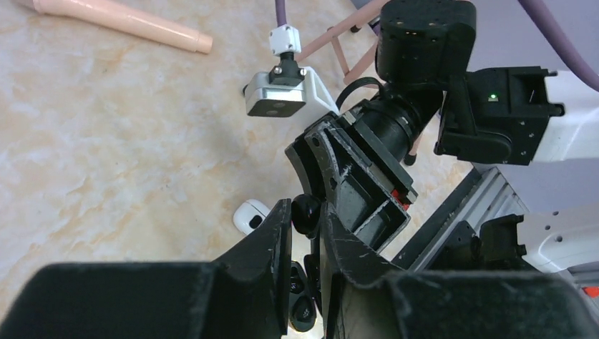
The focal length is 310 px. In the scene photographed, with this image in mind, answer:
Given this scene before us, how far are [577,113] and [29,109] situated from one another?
1.712 ft

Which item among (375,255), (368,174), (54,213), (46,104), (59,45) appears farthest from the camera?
(59,45)

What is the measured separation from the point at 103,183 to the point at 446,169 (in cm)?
59.8

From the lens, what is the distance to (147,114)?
40.1 cm

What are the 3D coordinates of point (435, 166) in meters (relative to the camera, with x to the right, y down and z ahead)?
(0.274, -0.005, 0.618)

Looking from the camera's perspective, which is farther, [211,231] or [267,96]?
[211,231]

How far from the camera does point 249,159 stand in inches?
17.33

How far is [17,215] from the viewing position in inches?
11.99

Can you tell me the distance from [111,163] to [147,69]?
14.7cm

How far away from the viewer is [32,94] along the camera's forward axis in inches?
13.85

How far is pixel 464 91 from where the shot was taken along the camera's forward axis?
241 millimetres

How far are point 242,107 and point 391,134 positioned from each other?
28.0cm

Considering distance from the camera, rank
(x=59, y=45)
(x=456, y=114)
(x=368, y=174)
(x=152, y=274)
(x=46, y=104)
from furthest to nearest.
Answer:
(x=59, y=45)
(x=46, y=104)
(x=456, y=114)
(x=368, y=174)
(x=152, y=274)

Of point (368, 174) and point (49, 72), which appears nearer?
point (368, 174)

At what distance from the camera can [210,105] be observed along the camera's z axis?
44.7 cm

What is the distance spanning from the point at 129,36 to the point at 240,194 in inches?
10.68

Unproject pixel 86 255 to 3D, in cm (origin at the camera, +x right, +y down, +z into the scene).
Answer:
(-21.8, 8.8, 31.6)

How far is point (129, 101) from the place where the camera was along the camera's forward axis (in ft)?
1.30

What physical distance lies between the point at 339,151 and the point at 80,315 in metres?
0.20

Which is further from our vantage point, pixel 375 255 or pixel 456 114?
pixel 456 114

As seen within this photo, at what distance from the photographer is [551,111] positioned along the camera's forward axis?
23.0cm

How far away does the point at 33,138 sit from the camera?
336 mm

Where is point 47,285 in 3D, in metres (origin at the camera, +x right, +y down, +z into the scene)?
(-0.027, 0.012, 0.033)
